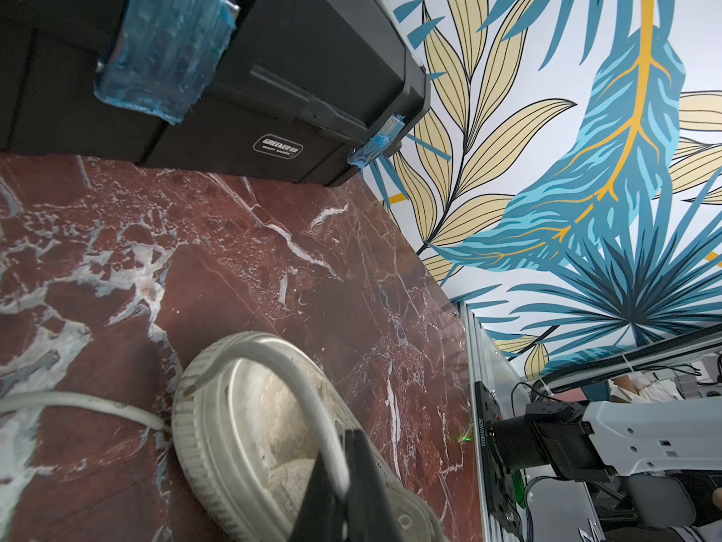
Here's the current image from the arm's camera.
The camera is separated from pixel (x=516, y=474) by 477 millimeters.
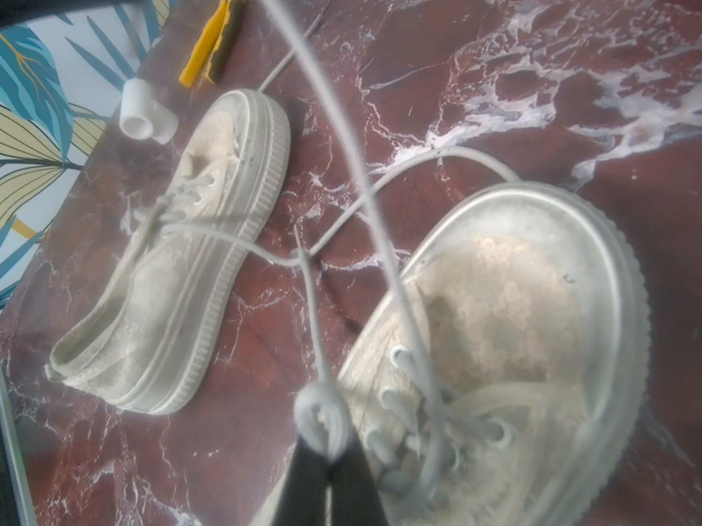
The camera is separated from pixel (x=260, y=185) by 266 millimeters.
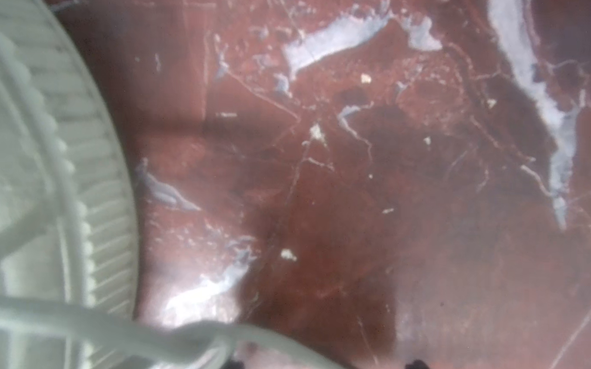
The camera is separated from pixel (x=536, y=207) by 96 millimeters.
